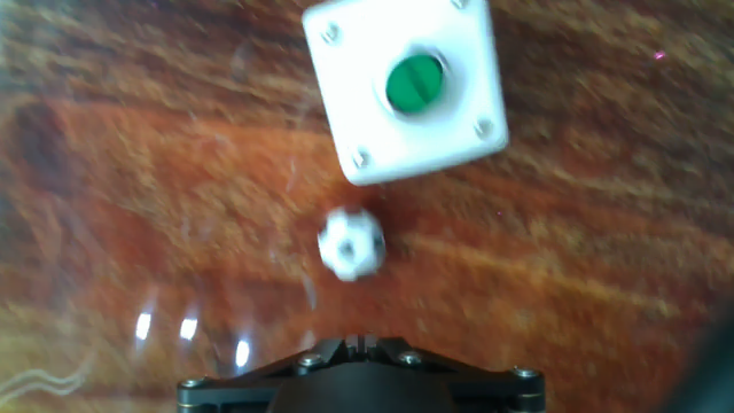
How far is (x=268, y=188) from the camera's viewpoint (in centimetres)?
27.6

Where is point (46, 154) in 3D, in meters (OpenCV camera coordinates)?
(-0.165, -0.024, 0.266)

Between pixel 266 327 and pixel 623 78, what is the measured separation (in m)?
0.235

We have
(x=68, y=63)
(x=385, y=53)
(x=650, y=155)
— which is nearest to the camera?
(x=385, y=53)

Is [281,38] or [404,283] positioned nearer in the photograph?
[281,38]

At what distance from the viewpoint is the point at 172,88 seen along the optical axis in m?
0.261

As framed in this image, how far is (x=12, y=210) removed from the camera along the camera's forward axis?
272 mm

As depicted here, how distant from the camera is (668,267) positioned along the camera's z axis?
299 mm

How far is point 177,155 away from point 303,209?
0.232 ft

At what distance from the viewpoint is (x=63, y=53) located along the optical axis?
10.03 inches

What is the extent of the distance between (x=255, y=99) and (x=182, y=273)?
0.104 m

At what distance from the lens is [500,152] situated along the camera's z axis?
0.278 m

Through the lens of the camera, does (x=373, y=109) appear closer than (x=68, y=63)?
Yes

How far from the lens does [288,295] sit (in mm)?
291

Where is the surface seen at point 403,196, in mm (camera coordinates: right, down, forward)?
(18, -3, 281)

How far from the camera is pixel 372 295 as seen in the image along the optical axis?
0.965ft

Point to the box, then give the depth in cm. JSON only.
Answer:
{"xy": [404, 88], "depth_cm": 19.0}

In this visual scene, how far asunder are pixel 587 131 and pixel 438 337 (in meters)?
0.142
